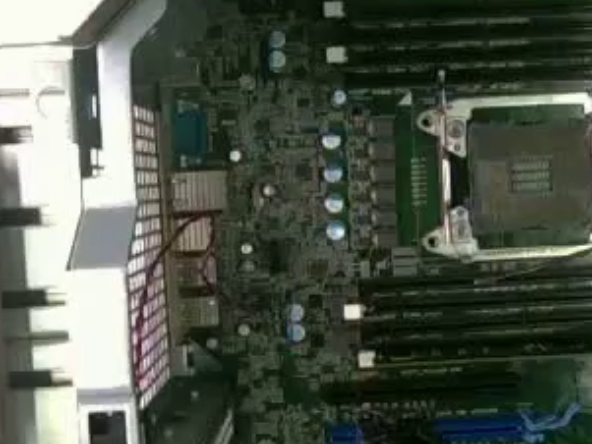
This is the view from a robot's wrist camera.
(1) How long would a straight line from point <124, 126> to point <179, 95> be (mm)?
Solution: 130
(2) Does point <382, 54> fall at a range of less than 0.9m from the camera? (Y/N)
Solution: Y
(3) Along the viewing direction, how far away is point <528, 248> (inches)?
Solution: 14.0
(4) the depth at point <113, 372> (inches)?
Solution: 8.5
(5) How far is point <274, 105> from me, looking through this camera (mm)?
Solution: 359
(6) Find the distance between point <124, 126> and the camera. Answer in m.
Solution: 0.226
